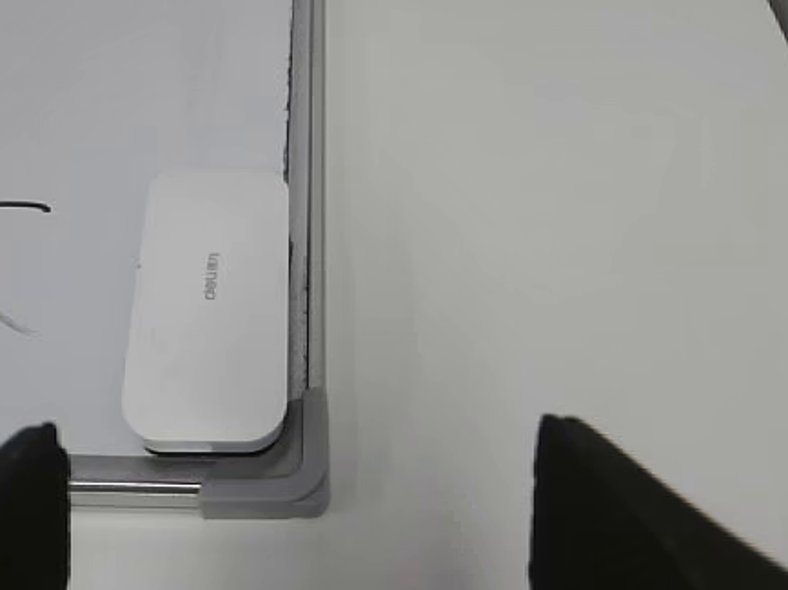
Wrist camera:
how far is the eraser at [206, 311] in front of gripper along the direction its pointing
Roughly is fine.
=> Close to 22cm.
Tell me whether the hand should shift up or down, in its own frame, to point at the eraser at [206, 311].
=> The gripper should go down.
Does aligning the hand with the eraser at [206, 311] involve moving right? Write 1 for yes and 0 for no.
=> 0
